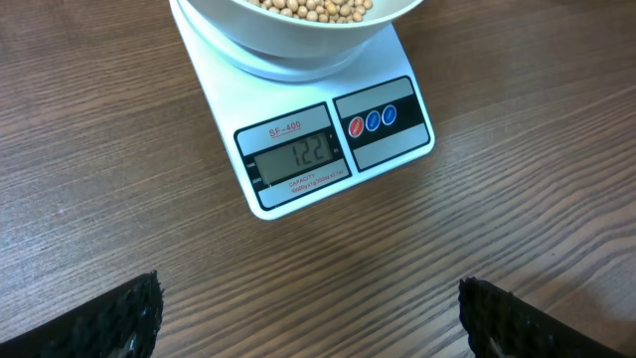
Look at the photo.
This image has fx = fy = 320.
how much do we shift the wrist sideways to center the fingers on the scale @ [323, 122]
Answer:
0.3cm to the right
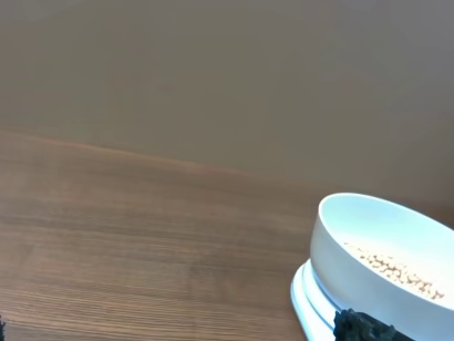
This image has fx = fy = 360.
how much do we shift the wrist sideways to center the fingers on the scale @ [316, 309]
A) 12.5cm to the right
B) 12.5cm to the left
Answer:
A
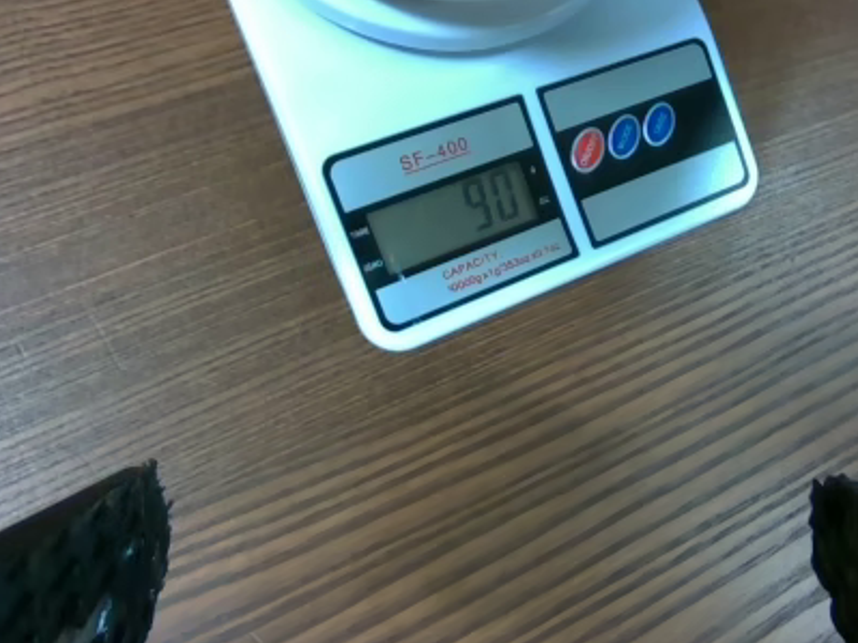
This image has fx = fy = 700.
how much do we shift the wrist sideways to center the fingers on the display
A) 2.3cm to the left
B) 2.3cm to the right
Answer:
A
